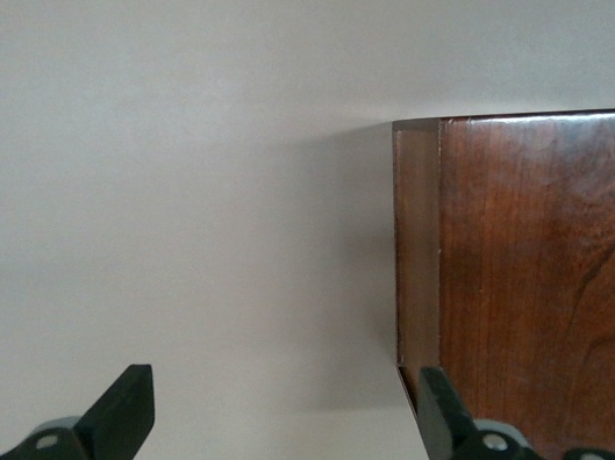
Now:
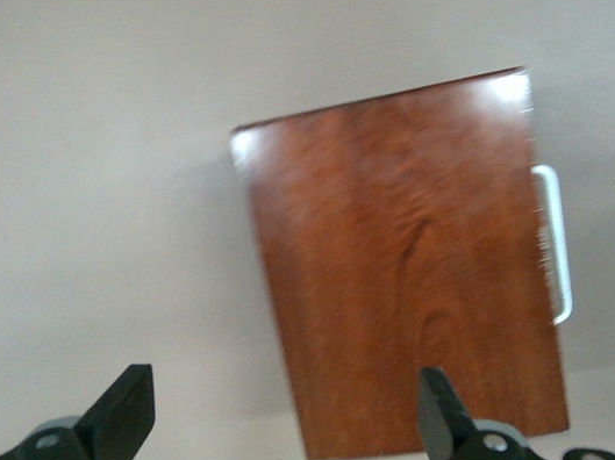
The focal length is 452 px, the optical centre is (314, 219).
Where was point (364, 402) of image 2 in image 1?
[511, 419]
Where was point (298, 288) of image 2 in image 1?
[471, 299]
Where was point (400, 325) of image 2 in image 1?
[566, 346]
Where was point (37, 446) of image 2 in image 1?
on the gripper
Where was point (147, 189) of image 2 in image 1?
[238, 160]
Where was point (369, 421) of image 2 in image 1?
hidden
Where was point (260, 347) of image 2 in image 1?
[335, 341]
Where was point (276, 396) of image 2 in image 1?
[342, 392]
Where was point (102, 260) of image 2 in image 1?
[173, 231]
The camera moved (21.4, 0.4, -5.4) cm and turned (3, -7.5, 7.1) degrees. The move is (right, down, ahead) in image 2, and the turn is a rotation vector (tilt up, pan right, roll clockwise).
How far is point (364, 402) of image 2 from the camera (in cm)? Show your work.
In image 1: (511, 419)
Lens distortion: small
Corrected for the turn = (511, 419) rotated by (-3, 7.5, -7.1) degrees = (620, 432)
Disparity in x = 620 - 364 = 256 px
Pixels from centre = 620 - 314 = 306 px
Depth = (focal length * move right - pixels from centre * move ahead) / disparity = (452 * 21.4 - 306 * (-5.4)) / 256 = (9672.8 - (-1652.4)) / 256 = 11325.2 / 256 = 44.2 cm
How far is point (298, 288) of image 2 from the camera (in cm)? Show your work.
In image 1: (471, 299)
Lens distortion: small
Corrected for the turn = (471, 299) rotated by (-3, 7.5, -7.1) degrees = (554, 304)
Disparity in x = 554 - 298 = 256 px
Pixels from centre = 554 - 314 = 240 px
Depth = (focal length * move right - pixels from centre * move ahead) / disparity = (452 * 21.4 - 240 * (-5.4)) / 256 = (9672.8 - (-1296)) / 256 = 10968.8 / 256 = 42.8 cm
